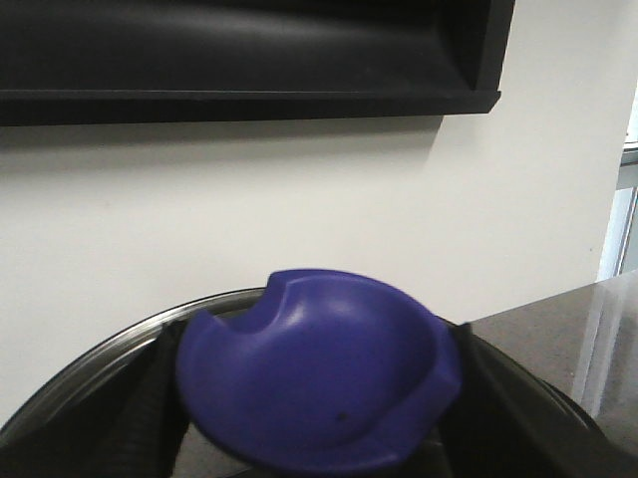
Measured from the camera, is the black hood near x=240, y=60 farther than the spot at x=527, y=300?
no
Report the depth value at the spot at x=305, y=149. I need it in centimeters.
48.6 centimeters
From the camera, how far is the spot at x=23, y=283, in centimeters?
39.2 centimeters
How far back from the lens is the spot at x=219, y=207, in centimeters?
45.7 centimeters
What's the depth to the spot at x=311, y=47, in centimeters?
42.3 centimeters
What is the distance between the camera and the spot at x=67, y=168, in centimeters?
38.3 centimeters
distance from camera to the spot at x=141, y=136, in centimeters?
40.4 centimeters
